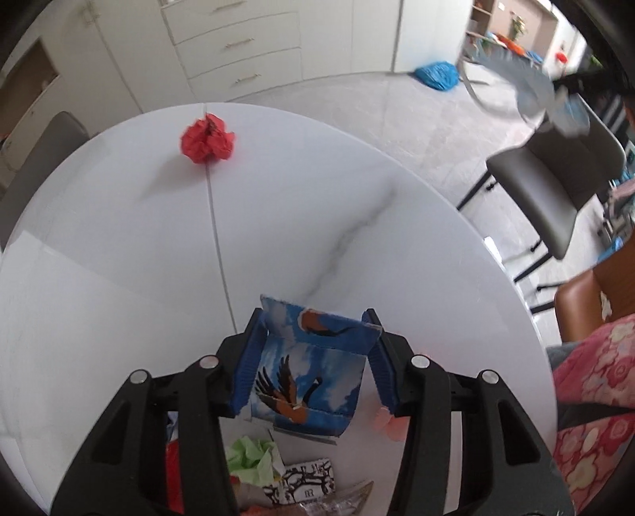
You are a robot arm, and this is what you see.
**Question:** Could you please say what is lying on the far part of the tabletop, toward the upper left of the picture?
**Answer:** It is a crumpled piece of red paper or tissue.

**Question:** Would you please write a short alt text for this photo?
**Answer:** A black gripper holds a blue item printed with a bird above a white table with crumpled scraps on it.

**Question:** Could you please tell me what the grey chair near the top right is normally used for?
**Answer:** Sitting on

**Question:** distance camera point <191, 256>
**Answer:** 187 millimeters

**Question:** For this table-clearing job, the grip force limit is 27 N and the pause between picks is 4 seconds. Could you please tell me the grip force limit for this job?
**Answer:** 27 N

